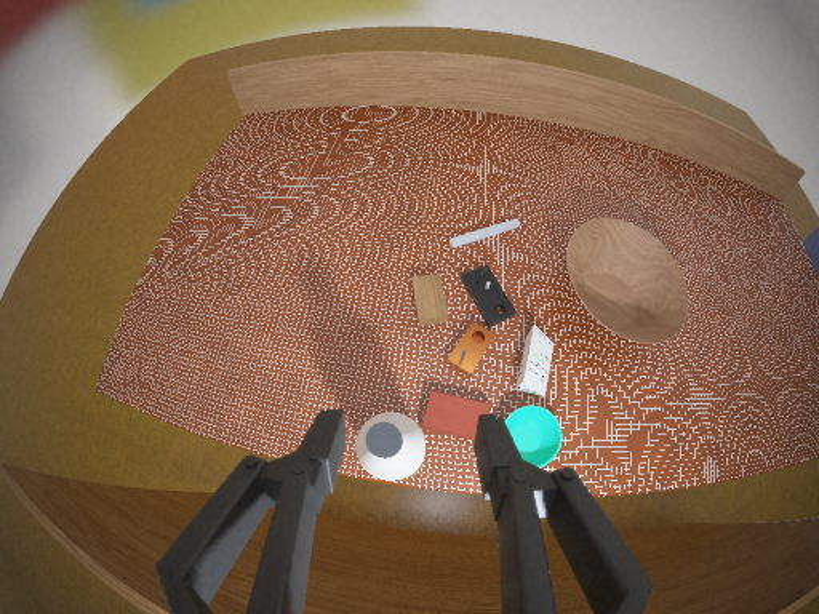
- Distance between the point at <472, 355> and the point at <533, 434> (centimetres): 14.5 centimetres
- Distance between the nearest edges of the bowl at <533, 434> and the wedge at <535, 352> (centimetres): 2.8 centimetres
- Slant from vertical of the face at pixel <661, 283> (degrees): 37°
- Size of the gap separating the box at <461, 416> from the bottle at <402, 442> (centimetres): 1.3 centimetres
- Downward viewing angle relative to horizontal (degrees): 62°
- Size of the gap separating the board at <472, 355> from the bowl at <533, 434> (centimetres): 8.1 centimetres
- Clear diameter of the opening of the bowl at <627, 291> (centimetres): 23.4 centimetres
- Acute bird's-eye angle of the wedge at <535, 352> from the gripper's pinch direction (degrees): 74°
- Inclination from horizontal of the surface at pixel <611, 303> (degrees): 0°
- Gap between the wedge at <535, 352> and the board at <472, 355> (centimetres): 5.0 centimetres
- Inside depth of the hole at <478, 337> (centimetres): 1.6 centimetres
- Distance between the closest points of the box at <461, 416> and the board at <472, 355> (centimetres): 3.7 centimetres
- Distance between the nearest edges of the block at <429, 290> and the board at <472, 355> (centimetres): 3.4 centimetres
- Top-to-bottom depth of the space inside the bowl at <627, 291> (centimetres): 8.3 centimetres
